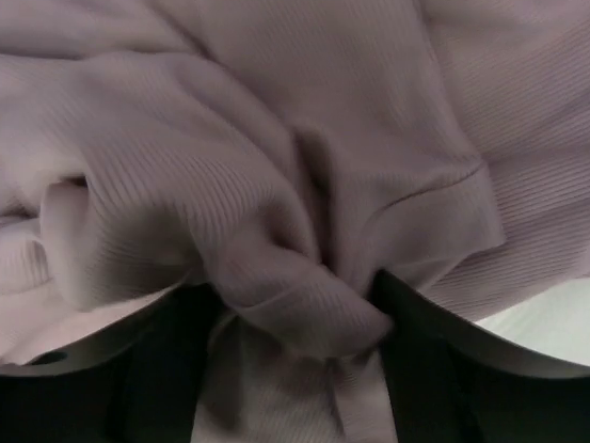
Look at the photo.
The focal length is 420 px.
What distance separates the spot at (290, 307) from the spot at (175, 51)?
Options: 7.9 cm | 13.5 cm
7.9 cm
What distance is the spot at (175, 51) from the camera at?
Options: 22.5 cm | 11.9 cm
11.9 cm
I'm wondering how far the spot at (14, 329) is from the spot at (567, 208).
Options: 17.8 cm | 78.2 cm | 29.1 cm | 47.8 cm
17.8 cm
Range to the spot at (14, 329)?
Options: 13.6 cm | 29.5 cm | 64.2 cm
13.6 cm
